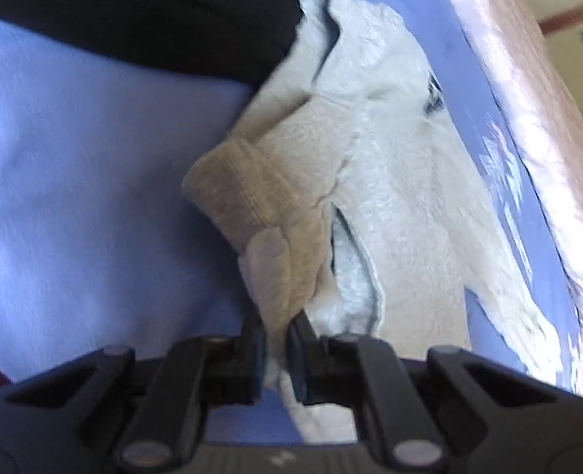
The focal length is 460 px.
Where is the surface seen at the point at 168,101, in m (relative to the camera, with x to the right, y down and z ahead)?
(-0.060, -0.067, 0.214)

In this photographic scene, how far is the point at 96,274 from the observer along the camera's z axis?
17.0cm

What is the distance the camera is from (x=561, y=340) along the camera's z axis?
882 millimetres

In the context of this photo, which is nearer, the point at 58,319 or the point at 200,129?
the point at 58,319

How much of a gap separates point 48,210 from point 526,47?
1.222 metres

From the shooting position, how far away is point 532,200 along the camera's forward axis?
2.933 ft

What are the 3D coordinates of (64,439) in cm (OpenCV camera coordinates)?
(-3.4, 3.1, 5.9)

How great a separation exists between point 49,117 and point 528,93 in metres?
0.945

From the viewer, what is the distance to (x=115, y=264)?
0.580 ft

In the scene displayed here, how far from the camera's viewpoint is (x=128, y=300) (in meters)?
0.178

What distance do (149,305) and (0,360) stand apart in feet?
0.224

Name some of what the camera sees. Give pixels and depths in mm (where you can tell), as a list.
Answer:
- grey fleece sweatpants (369, 169)
- blue patterned fleece blanket (56, 169): 163 mm

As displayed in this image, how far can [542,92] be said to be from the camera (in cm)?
99.6

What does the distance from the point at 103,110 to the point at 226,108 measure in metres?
0.077

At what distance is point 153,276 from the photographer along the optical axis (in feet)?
0.622

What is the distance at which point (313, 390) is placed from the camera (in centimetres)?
10.1

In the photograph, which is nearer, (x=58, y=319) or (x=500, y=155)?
(x=58, y=319)

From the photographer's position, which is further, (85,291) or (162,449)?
(85,291)
